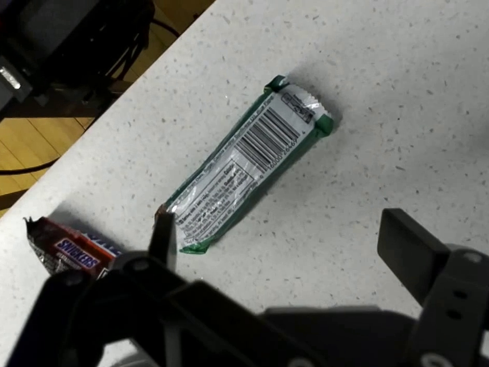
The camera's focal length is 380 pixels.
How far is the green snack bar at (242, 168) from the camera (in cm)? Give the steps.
Real size ≈ 4.0 cm
Edges: (219, 144), (263, 190)
Apparent size = √((263 − 219)² + (190 − 144)²) = 64 px
Depth = focal length × real size ÷ apparent size = 380 × 4.0 ÷ 64 = 23.8 cm
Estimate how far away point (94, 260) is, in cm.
26.2
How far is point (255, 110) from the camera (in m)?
0.226
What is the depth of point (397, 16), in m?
0.229
